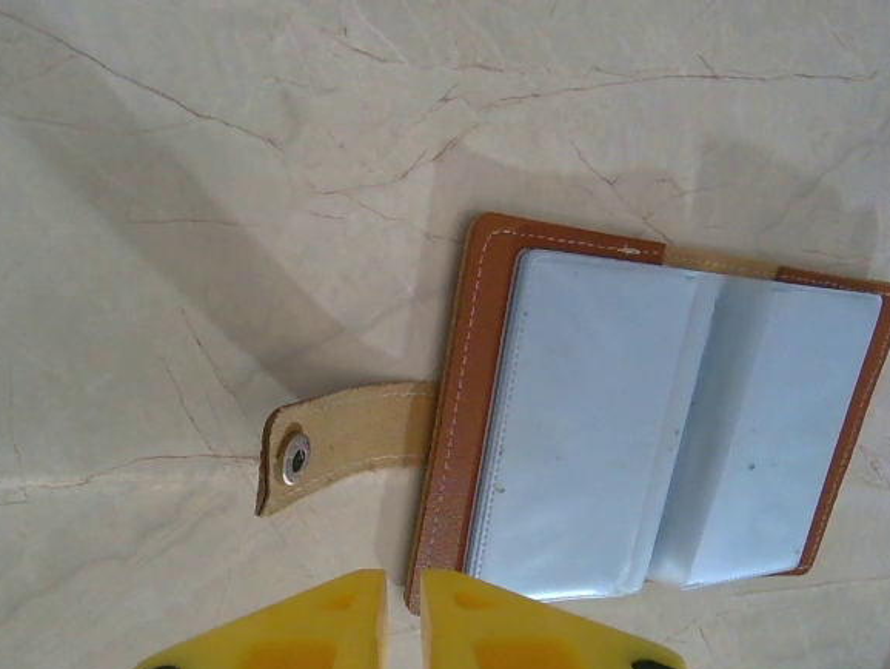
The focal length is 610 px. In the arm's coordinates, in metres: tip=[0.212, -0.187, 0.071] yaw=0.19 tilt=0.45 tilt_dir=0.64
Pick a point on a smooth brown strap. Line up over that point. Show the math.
Smooth brown strap: at (368, 427)
Going straight down, the gripper lands at: (326, 492)
Error right in the image ≈ 0.013 m
Error up in the image ≈ 0.010 m
Image right, in the arm's axes = (cos(yaw), sin(yaw)) = (cos(0.19), sin(0.19)) = (0.982, 0.189)
Image up, in the arm's axes = (-sin(yaw), cos(yaw)) = (-0.189, 0.982)
Move = error right · image right + error up · image up = 0.013 · (0.982, 0.189) + 0.010 · (-0.189, 0.982) = (0.011, 0.012) m
New position = tip + move = (0.212, -0.187) + (0.011, 0.012) = (0.223, -0.175) m
Length of the move = √(0.011² + 0.012²) = 0.016 m
Lined up before moving (within 0.02 m)? 0.016 < 0.02, so yes
